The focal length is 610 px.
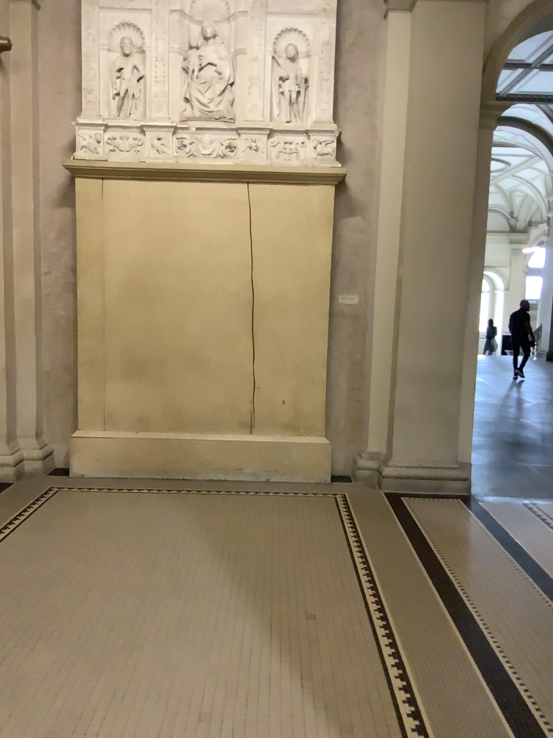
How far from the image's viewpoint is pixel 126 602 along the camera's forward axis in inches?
123

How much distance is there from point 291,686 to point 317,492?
2.46 metres

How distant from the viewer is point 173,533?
4.02 metres

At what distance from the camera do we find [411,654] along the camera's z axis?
273 cm

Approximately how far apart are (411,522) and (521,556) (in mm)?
795

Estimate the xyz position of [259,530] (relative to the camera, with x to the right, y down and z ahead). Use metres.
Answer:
(-0.11, 1.14, 4.12)

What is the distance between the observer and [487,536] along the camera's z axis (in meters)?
4.12

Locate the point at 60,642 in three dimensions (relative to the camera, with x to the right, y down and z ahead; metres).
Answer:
(-0.96, 1.27, 2.75)

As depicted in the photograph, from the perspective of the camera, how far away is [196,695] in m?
2.44

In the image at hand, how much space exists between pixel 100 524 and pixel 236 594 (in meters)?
1.31

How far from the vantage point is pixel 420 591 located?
10.9 ft

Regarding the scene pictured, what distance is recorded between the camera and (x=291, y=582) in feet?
11.2

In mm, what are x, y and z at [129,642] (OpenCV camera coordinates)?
(-660, 1276, 2770)

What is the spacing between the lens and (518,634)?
2924 mm

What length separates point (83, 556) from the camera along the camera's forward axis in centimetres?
363
